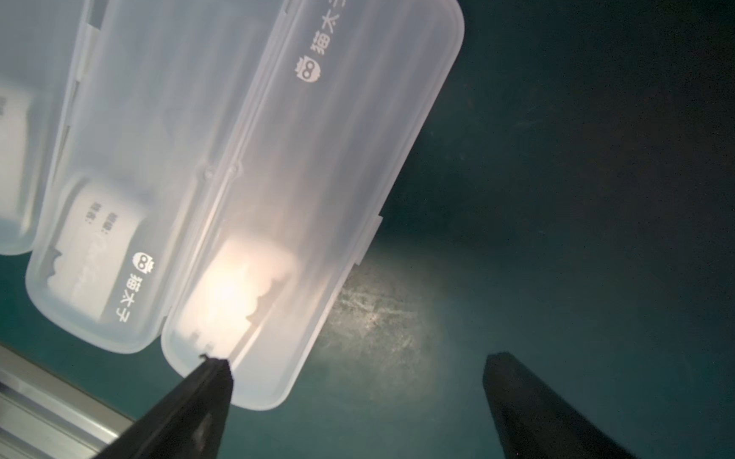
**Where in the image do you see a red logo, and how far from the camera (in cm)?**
I can't tell, because I don't see any red logo.

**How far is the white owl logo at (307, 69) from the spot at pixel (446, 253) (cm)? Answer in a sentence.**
A string stretched from the white owl logo at (307, 69) to the spot at pixel (446, 253) would measure 11.2 centimetres.

